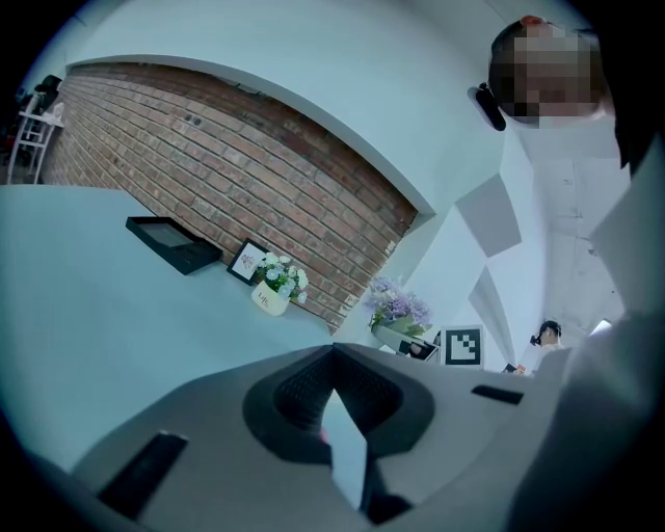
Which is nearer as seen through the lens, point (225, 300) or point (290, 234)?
point (225, 300)

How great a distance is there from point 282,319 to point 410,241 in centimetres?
61.9

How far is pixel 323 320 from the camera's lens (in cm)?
72.6

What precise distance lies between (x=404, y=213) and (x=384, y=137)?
13.90 inches

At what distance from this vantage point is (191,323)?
26.3 cm

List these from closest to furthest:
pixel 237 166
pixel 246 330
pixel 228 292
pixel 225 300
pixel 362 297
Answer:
pixel 246 330, pixel 225 300, pixel 228 292, pixel 237 166, pixel 362 297

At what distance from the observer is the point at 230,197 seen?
52.5cm

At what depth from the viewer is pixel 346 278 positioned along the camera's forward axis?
2.327ft

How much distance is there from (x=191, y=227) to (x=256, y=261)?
32.6cm

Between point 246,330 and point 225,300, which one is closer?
point 246,330

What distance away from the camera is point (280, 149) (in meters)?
0.517

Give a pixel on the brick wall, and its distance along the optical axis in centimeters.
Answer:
[260, 176], 53.0 centimeters

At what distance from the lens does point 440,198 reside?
561 mm

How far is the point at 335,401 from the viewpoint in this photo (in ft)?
1.029

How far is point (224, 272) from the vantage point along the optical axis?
52.7 centimetres

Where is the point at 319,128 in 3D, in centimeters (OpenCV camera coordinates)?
(-5.2, -57.7, 52.1)

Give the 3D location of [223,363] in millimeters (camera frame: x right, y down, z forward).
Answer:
(-214, 190, 245)

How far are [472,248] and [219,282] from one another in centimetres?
105.0
